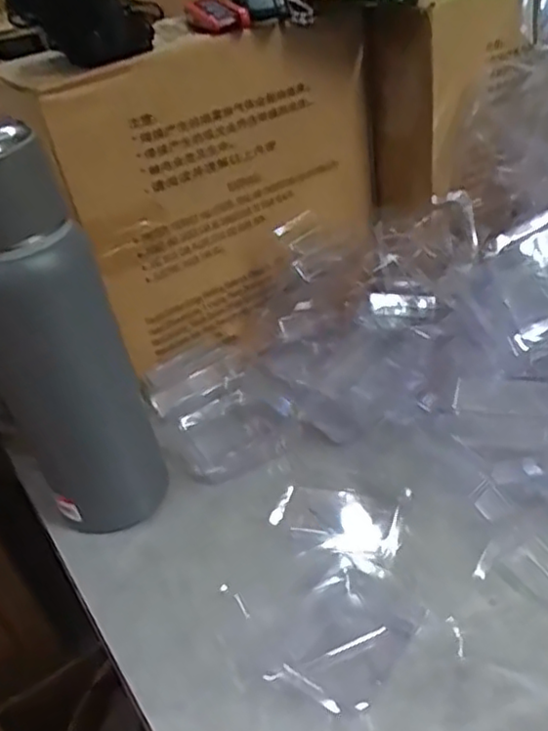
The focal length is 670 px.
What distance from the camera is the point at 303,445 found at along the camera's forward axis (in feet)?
1.765

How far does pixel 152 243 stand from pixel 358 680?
36.1cm

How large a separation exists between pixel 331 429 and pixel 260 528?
0.338 feet

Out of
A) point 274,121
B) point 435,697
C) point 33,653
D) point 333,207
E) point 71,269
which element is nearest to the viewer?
point 435,697

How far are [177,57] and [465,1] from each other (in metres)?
0.230

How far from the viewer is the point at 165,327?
1.927ft

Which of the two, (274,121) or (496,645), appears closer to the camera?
(496,645)

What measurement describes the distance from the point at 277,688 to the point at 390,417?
22.1 cm

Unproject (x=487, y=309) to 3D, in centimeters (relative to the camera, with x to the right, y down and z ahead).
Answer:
(15.8, -4.0, 48.3)

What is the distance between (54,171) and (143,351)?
0.196 m

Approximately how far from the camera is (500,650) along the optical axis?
1.218ft

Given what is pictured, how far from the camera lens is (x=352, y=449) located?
52.2 cm

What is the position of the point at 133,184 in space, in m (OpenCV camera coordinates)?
(-0.102, -0.132, 0.519)

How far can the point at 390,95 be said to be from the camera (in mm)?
594

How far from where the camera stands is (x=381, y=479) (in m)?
0.494

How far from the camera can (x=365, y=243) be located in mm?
661

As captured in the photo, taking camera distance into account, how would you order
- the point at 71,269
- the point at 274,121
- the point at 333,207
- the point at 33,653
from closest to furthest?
the point at 71,269, the point at 274,121, the point at 333,207, the point at 33,653

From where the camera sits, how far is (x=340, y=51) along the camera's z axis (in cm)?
57.1

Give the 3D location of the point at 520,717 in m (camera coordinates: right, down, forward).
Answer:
(0.134, 0.192, 0.337)

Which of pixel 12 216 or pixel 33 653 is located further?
pixel 33 653

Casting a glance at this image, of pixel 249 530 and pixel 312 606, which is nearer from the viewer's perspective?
pixel 312 606

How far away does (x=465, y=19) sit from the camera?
1.786 ft

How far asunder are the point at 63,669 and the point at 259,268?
531 mm
